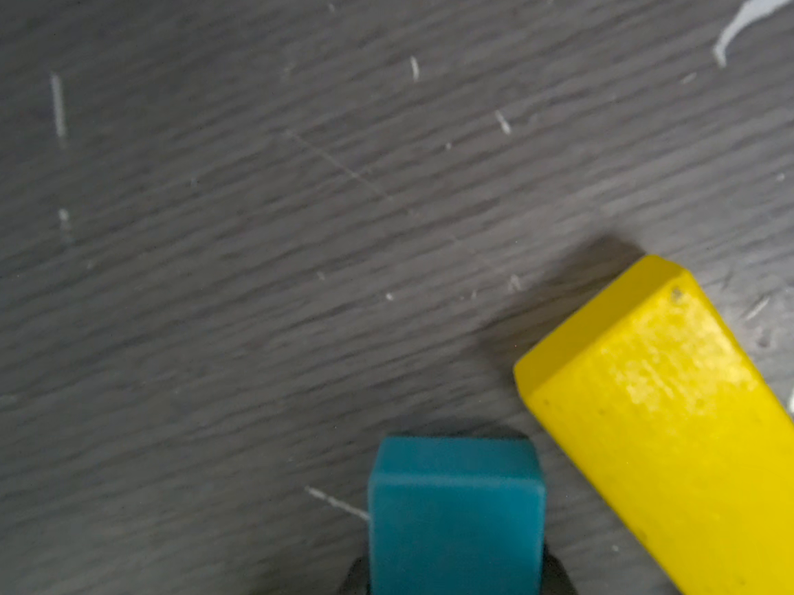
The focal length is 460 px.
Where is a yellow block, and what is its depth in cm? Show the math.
Pixel: (642, 386)
Edges: (617, 512), (777, 400)
Size in pixels = √((777 − 617)² + (512 − 400)²) = 195 px
Real size ≈ 2.8 cm
Depth = focal length × real size / size in pixels = 460 × 2.8 / 195 = 6.6 cm
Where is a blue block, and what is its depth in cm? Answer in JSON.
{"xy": [454, 492], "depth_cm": 7.3}
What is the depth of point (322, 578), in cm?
9.6
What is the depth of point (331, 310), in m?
0.08
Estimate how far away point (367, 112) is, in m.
0.07
